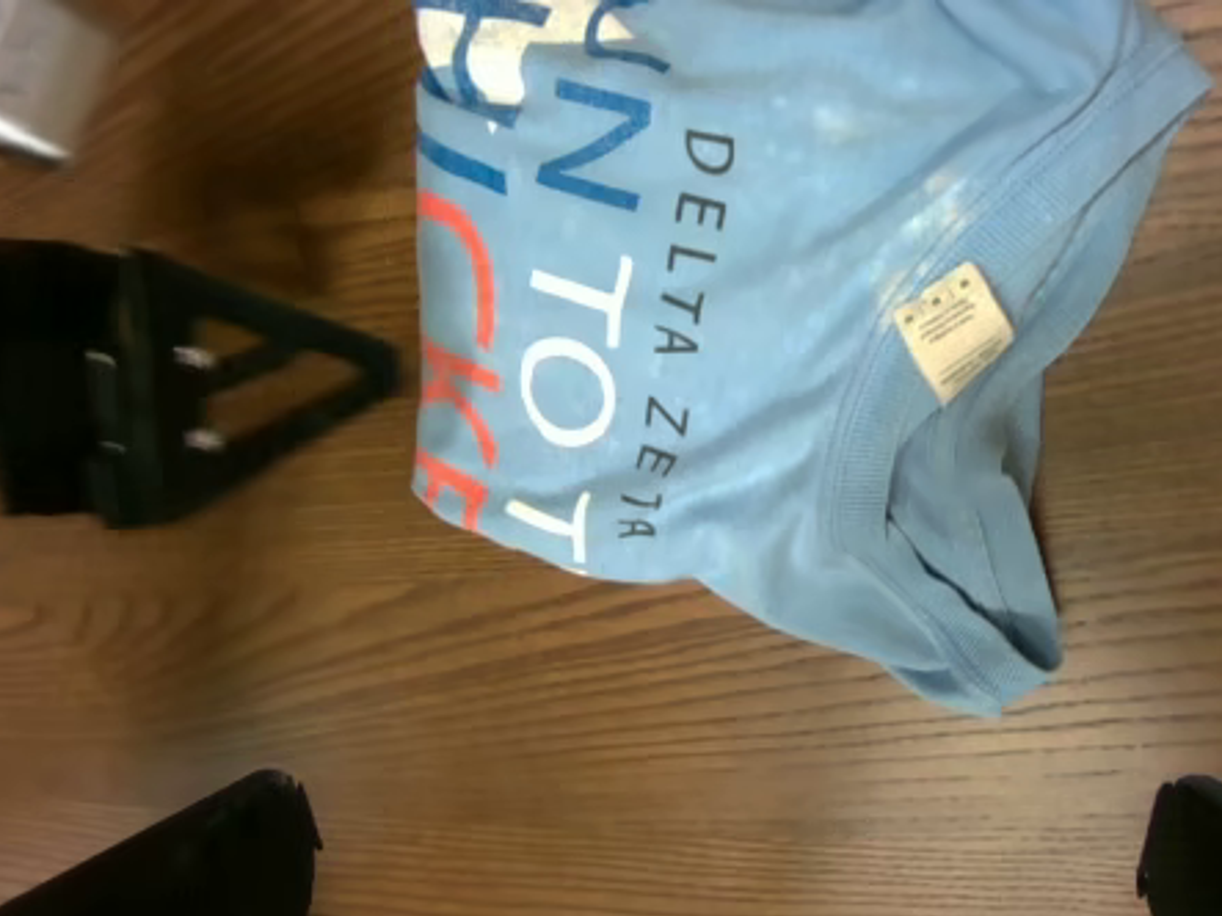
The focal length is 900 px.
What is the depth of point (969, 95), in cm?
25.5
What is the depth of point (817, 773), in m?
0.35
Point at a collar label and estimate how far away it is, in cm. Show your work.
Pixel: (958, 332)
Endpoints: (928, 288), (983, 371)
Size in the image = sqrt((983 - 928)^2 + (371 - 288)^2) = 100 px
Actual size: about 3.0 cm
Distance = focal length * actual size / size in the image = 900 * 3.0 / 100 = 27.0 cm
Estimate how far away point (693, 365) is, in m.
0.29
